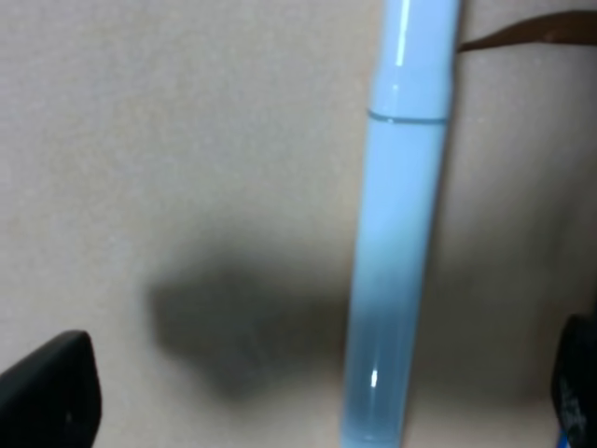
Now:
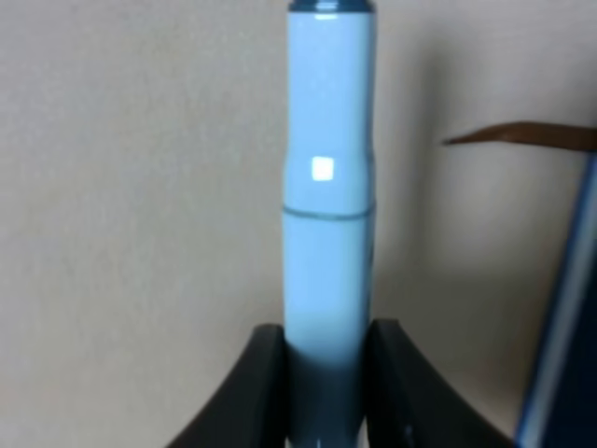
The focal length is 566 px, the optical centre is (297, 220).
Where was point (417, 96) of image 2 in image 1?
out of view
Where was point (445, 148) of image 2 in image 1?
[457, 57]
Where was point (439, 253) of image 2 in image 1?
[452, 199]
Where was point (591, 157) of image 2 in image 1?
out of view
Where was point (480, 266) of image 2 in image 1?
[506, 213]
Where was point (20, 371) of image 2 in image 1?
out of view
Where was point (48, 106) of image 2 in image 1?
out of view
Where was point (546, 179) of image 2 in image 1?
[595, 92]
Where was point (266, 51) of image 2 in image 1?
out of view
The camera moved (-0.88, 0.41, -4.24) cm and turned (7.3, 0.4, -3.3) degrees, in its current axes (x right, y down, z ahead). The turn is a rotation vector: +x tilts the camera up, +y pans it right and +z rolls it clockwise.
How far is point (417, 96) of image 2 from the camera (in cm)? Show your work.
In image 1: out of view, so can't triangulate
Depth by eye ≈ 16.4 cm
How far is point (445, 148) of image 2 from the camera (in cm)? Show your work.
In image 1: (457, 57)
Lens distortion: small
Corrected for the turn = (457, 57) rotated by (-7.3, -0.4, 3.3) degrees = (455, 142)
Disparity in x = 455 - 445 = 10 px
Pixels from centre = 455 - 297 = 158 px
Depth = (focal length * move right - pixels from centre * move ahead) / disparity = (566 * (-0.88) - 158 * (-4.24)) / 10 = (-498.08 - (-669.92)) / 10 = 171.84 / 10 = 17.2 cm
